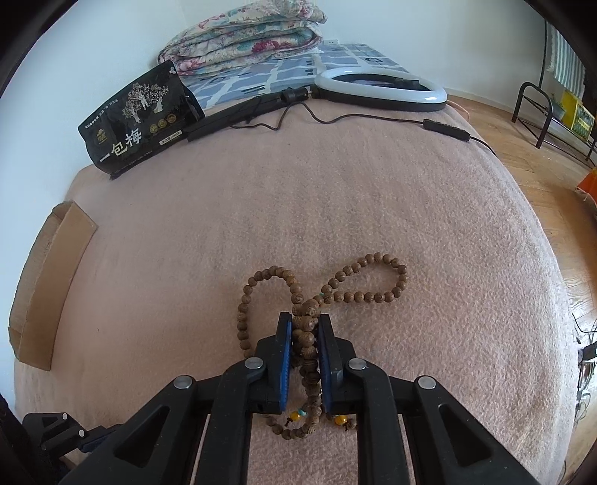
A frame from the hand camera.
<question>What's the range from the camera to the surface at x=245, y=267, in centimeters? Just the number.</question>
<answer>17.1</answer>
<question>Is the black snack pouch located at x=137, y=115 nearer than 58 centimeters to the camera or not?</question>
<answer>yep</answer>
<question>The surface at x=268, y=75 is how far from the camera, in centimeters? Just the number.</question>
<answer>53.6</answer>
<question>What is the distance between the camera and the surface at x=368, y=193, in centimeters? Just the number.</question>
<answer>19.0</answer>
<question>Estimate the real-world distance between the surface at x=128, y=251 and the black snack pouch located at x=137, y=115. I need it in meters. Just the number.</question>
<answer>0.264</answer>
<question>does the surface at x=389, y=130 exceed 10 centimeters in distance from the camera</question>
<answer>yep</answer>
